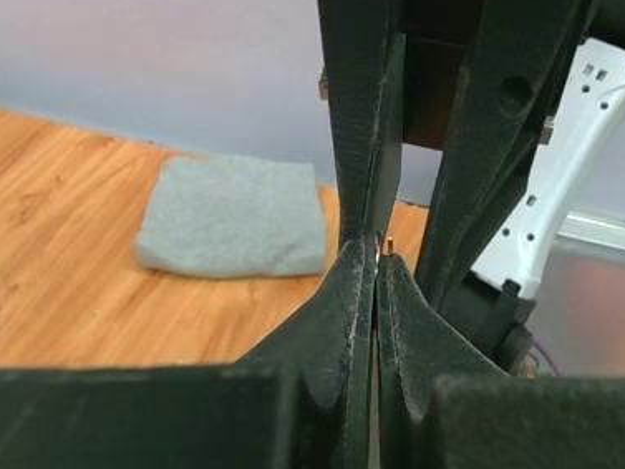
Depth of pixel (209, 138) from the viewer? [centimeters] I'd estimate 88.7 cm.
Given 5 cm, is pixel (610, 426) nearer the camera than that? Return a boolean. True
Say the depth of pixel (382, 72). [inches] About 6.2 in.
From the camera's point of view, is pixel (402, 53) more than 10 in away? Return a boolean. False
